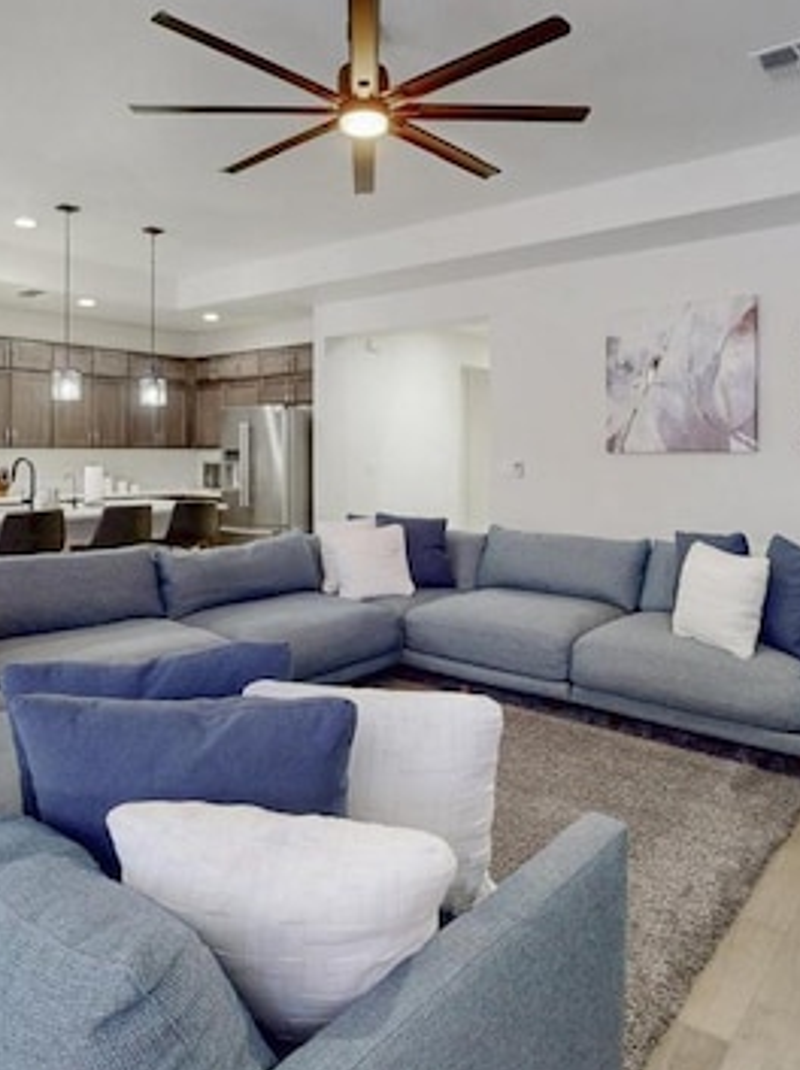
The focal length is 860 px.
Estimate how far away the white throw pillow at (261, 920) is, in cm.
97.7
